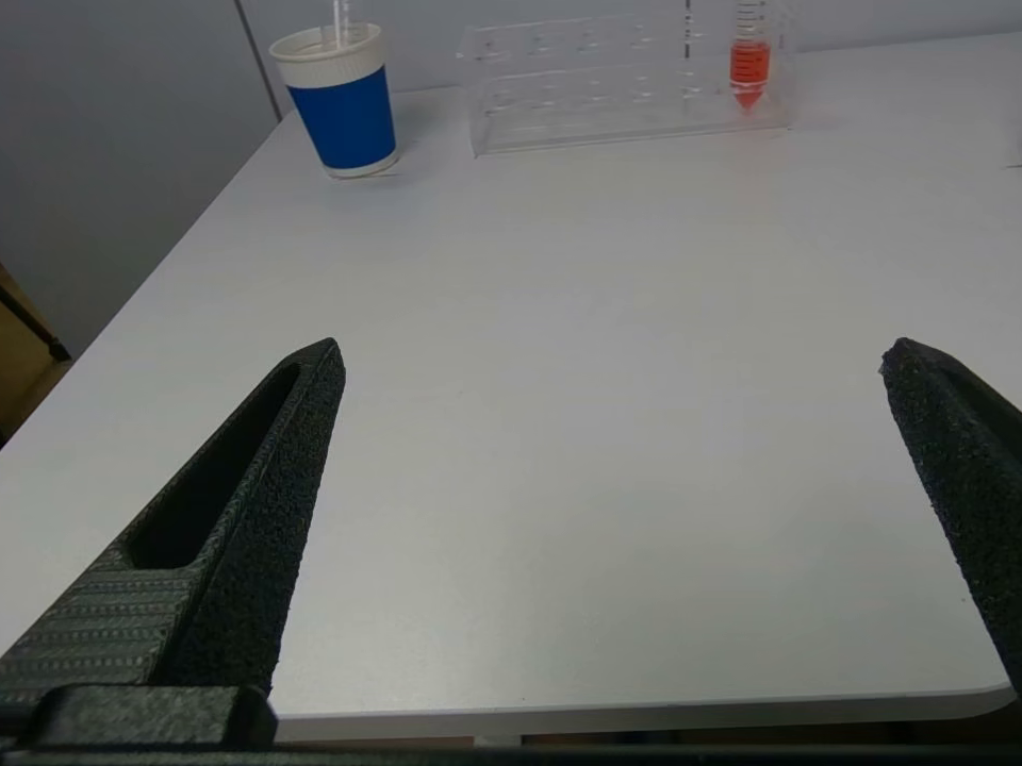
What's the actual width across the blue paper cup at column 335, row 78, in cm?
6.5 centimetres
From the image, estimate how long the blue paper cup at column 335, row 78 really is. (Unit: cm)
9.3 centimetres
